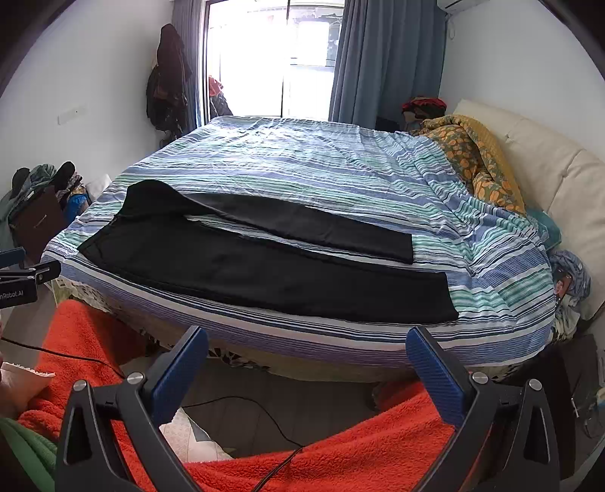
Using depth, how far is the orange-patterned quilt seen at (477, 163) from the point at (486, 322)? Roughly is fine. about 890 mm
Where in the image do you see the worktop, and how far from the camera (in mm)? not in frame
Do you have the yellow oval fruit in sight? no
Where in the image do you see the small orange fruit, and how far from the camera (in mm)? can't see any small orange fruit
